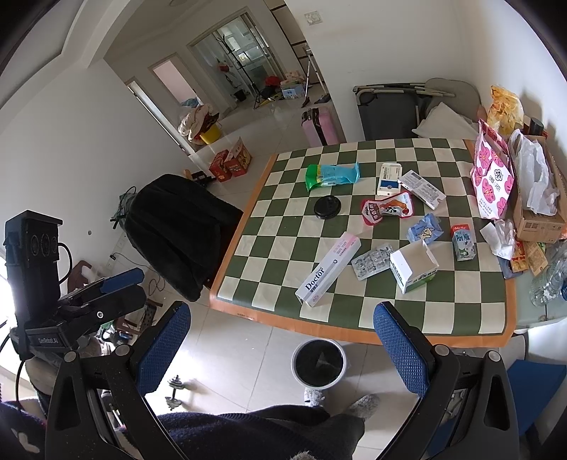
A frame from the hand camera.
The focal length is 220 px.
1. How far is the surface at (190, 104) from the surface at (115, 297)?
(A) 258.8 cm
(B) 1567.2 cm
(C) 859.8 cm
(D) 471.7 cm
D
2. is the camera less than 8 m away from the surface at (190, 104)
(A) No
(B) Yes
B
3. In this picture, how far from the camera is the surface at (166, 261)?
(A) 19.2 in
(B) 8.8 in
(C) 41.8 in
C
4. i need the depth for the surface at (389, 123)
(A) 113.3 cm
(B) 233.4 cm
A
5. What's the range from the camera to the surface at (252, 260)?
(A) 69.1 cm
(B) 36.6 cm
A
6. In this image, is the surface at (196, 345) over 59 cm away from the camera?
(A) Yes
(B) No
A
